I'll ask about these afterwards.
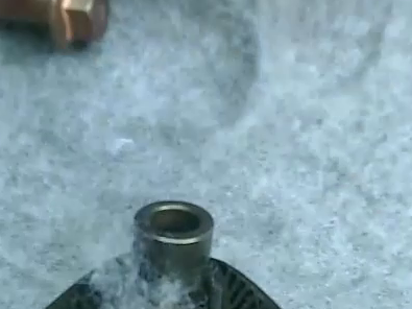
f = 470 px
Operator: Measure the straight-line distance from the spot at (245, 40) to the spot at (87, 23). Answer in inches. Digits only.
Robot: 1.5
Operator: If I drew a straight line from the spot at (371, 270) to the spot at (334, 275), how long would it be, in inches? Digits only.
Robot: 0.4
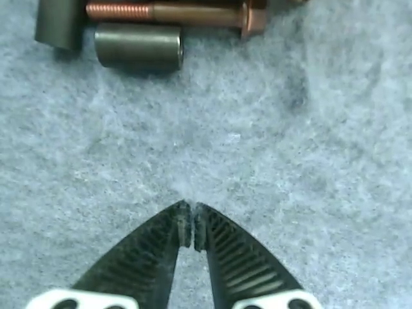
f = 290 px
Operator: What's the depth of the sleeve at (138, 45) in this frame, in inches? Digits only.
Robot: 4.7
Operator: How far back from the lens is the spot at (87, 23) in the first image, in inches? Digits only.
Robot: 4.3
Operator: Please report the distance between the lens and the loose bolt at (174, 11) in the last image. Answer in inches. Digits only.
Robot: 4.7
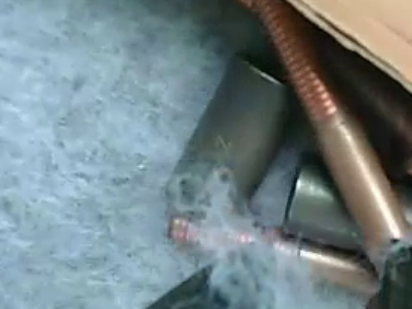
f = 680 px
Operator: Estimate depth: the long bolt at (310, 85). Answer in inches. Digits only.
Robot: 5.1
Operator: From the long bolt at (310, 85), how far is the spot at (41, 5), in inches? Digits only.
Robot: 2.5
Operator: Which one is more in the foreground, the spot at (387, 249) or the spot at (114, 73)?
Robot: spot at (387, 249)
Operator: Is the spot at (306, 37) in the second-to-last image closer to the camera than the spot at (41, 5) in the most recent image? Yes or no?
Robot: Yes
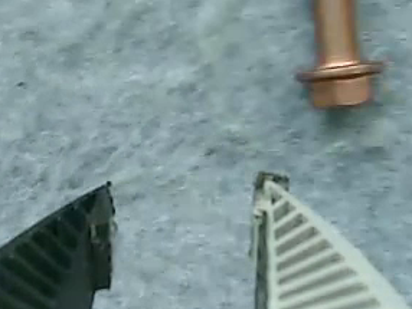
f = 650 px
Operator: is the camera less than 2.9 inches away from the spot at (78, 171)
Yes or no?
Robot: No
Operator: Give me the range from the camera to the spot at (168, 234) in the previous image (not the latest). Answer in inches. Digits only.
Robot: 6.4
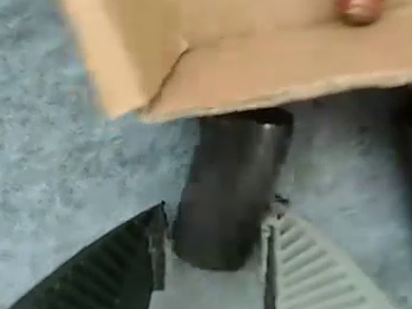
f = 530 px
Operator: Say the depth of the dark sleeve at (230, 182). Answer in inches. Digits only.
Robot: 4.2
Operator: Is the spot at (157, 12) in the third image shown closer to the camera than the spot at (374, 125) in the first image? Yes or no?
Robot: No
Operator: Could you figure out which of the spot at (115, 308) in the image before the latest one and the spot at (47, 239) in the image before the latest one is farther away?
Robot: spot at (115, 308) in the image before the latest one
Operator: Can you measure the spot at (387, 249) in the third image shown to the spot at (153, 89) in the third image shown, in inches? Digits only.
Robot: 2.5
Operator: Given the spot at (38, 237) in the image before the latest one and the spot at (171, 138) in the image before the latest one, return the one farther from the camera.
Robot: spot at (171, 138) in the image before the latest one
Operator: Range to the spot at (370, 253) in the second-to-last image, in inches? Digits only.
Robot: 6.8
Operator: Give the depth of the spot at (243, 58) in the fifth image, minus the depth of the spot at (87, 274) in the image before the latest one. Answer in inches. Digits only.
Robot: -0.8
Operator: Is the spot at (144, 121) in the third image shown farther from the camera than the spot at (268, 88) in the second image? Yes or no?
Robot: Yes
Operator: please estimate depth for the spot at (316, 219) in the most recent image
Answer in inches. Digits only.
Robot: 4.7
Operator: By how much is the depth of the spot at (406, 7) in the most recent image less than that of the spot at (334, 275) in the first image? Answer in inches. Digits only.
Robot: 1.4
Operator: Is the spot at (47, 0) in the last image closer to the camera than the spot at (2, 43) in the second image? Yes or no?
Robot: Yes
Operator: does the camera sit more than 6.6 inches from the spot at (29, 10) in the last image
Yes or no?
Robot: No
